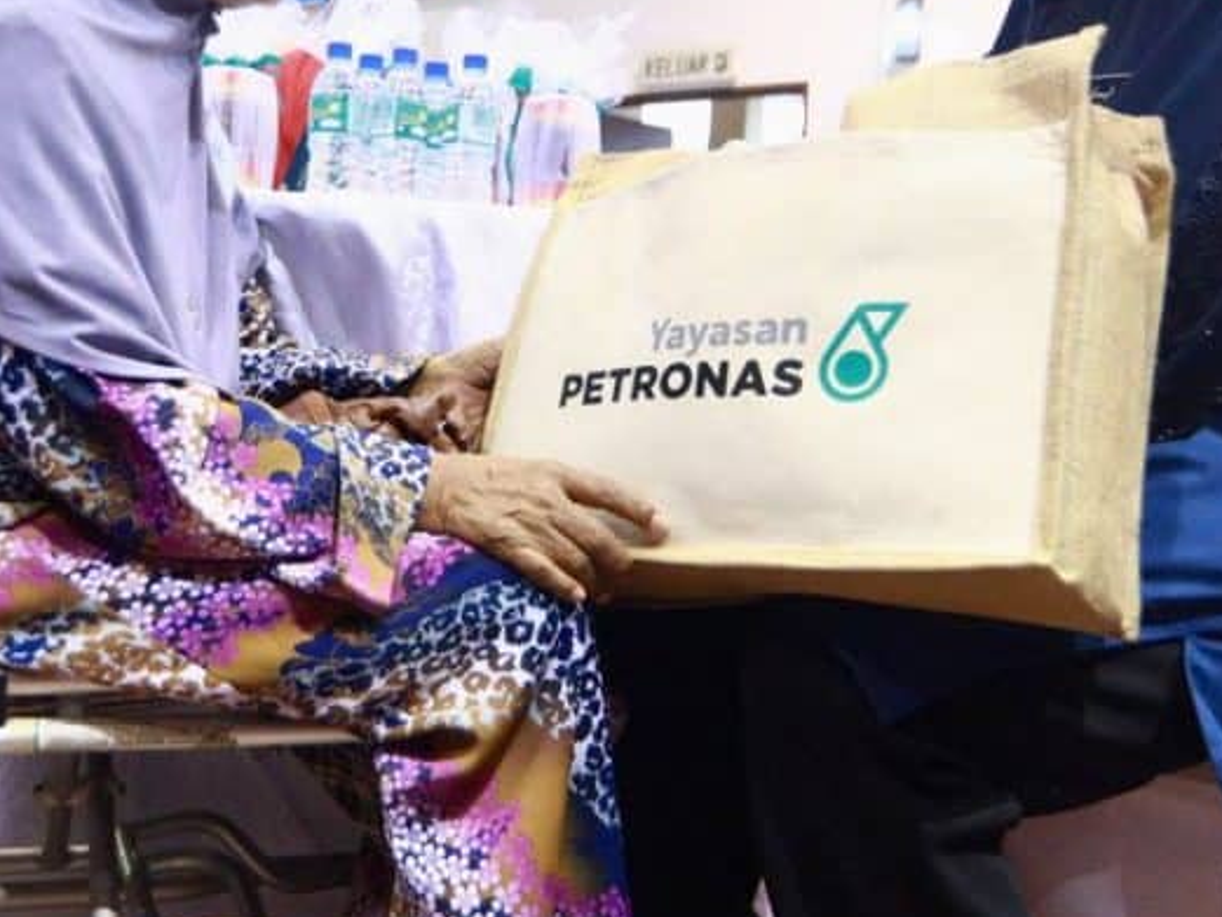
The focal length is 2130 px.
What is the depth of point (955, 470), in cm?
127.1
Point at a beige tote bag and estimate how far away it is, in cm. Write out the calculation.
Pixel: (871, 348)
Opposite edges: (496, 397), (1159, 310)
Size in the image = √((1159 − 496)² + (397 − 310)²) = 669 px
Actual size ≈ 41.8 cm
Distance from the camera = focal length × actual size ÷ size in the image = 2130 × 41.8 ÷ 669 = 133.1 cm
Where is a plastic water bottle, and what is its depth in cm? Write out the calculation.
Pixel: (474, 134)
Opposite edges: (472, 202), (479, 52)
Size in the image = √((479 − 472)² + (202 − 52)²) = 150 px
Actual size ≈ 18.4 cm
Distance from the camera = focal length × actual size ÷ size in the image = 2130 × 18.4 ÷ 150 = 261.3 cm
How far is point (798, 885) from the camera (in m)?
1.390
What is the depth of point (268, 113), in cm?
256.9
